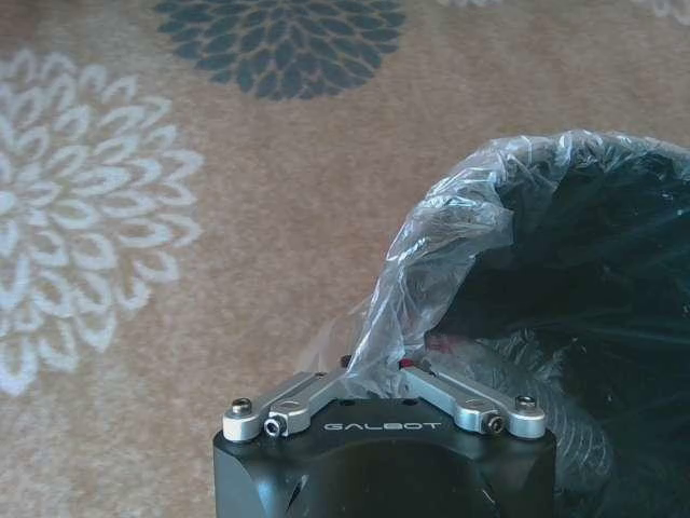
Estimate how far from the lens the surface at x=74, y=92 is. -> about 0.554 metres
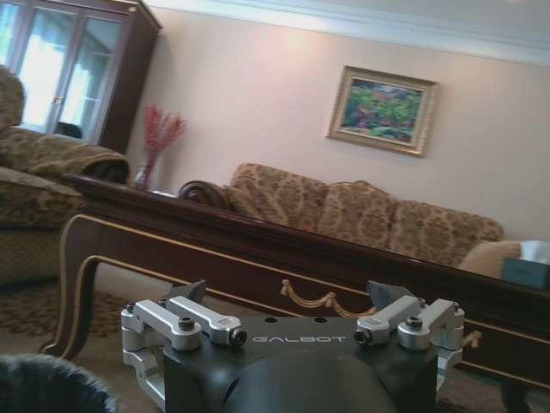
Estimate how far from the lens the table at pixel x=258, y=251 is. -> about 0.829 metres
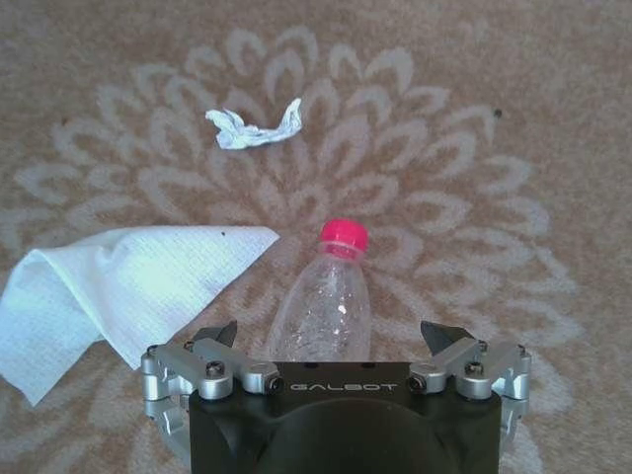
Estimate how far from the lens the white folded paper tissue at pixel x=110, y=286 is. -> about 0.260 metres
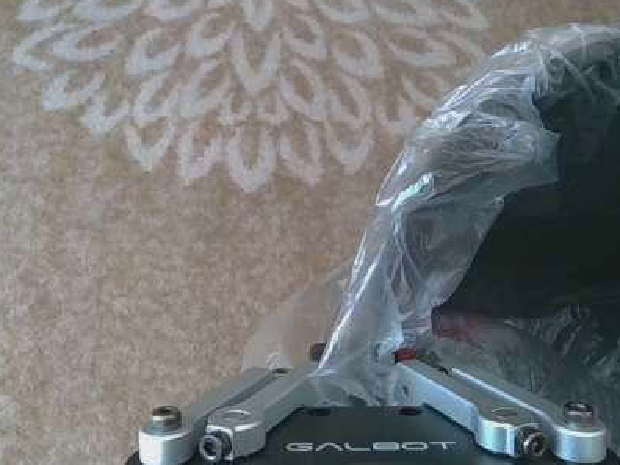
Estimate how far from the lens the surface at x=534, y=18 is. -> about 0.571 metres
